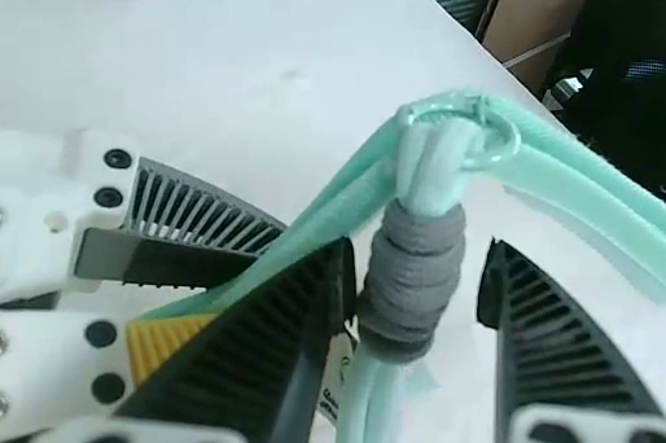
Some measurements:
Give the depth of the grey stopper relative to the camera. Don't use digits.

Five inches

